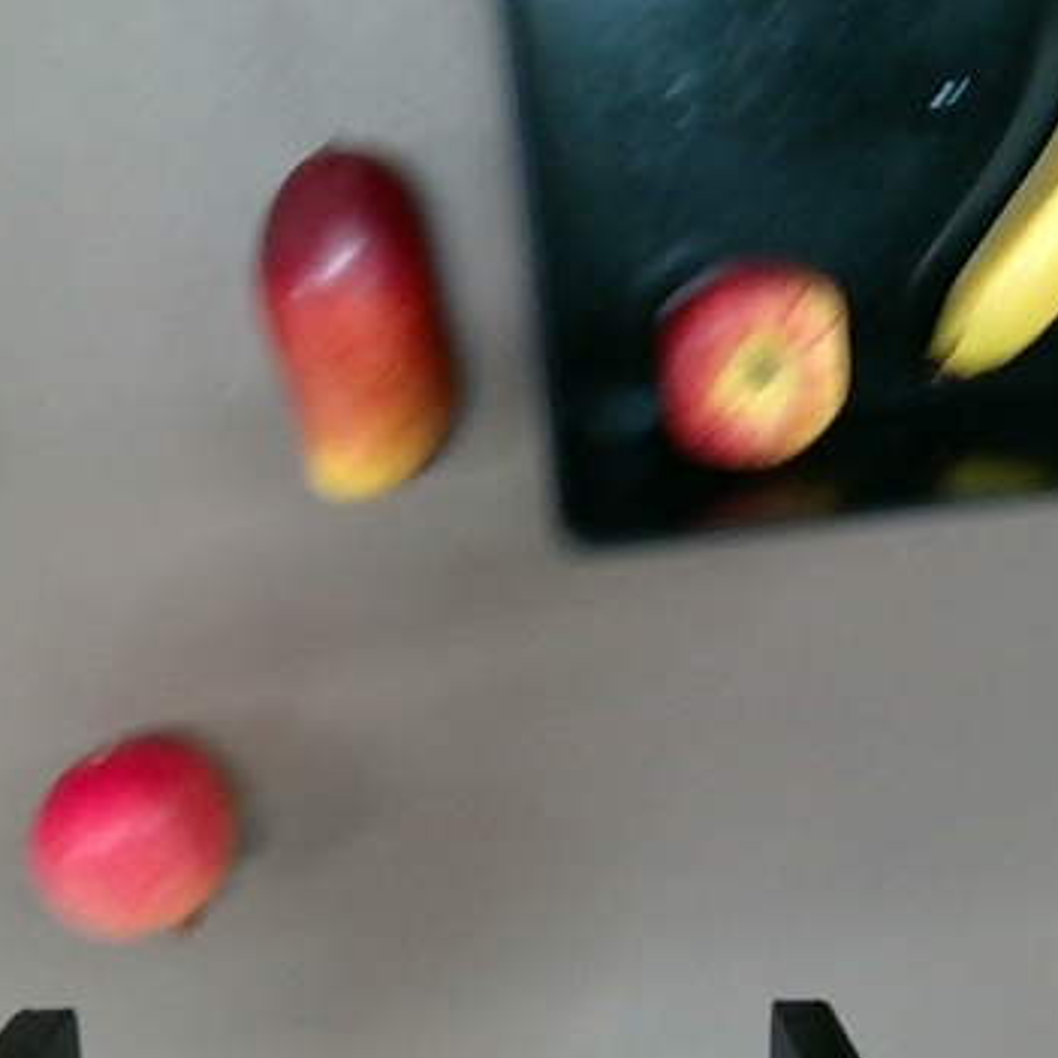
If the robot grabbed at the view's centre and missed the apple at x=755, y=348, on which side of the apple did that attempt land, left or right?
left

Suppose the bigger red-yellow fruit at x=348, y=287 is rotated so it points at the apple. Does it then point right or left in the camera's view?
right

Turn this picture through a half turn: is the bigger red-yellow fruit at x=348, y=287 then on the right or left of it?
right

